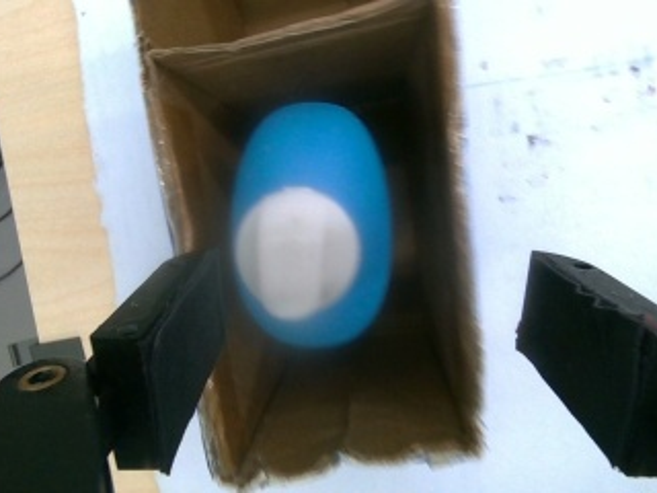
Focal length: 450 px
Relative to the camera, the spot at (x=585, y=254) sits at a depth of 299 millimeters.
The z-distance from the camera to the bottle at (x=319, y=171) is 131 millimeters.
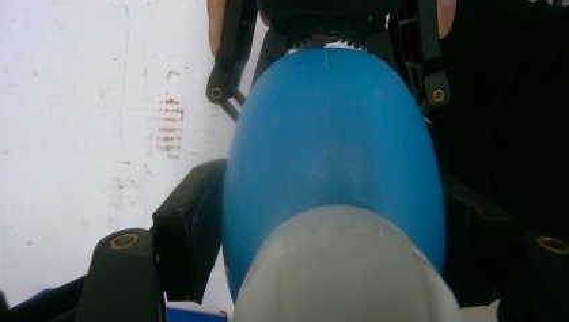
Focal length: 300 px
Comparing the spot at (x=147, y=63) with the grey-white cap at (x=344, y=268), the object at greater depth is the spot at (x=147, y=63).
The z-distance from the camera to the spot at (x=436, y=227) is 76 millimeters.
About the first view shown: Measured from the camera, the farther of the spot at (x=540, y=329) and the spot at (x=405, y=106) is the spot at (x=405, y=106).
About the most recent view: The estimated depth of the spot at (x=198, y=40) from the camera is 346 millimeters.
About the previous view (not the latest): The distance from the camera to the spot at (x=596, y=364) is 77 millimeters.
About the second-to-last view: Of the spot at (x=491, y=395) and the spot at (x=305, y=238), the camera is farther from the spot at (x=491, y=395).
